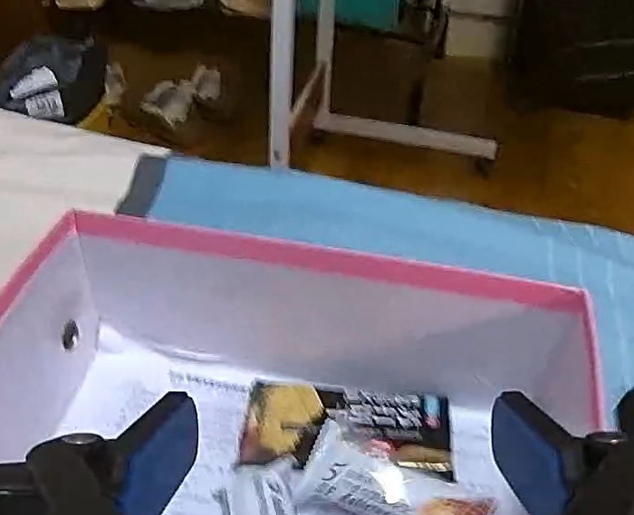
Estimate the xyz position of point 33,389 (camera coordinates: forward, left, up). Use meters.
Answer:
(0.341, 0.154, -0.072)

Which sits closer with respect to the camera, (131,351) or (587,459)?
(587,459)

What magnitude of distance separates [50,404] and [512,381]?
0.854ft

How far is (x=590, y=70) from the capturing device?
1.426 meters

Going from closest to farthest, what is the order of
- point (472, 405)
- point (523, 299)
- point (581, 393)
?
point (581, 393), point (523, 299), point (472, 405)

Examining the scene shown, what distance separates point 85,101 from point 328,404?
78.9 cm

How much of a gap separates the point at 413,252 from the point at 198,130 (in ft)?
3.160

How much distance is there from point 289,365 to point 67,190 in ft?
0.890

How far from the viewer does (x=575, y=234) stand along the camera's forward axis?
0.531m

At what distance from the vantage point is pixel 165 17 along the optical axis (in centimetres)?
166.0

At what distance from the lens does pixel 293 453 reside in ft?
1.150

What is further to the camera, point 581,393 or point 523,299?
point 523,299

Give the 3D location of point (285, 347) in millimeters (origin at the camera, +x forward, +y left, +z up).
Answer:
(383, 18, -51)

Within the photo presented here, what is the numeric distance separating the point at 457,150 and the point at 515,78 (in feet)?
1.079

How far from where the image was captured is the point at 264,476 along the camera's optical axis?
35.0 cm

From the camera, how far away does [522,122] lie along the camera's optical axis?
1470mm

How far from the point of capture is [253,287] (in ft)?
1.182

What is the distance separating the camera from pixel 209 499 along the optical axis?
342 millimetres

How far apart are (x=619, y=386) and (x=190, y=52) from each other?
1.412 metres

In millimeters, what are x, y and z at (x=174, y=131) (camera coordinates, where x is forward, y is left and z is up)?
(1342, 291, 256)

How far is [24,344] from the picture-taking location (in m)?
0.328

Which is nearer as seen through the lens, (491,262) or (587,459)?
(587,459)

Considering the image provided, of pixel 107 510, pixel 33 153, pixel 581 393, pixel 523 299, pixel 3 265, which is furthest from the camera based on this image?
pixel 33 153
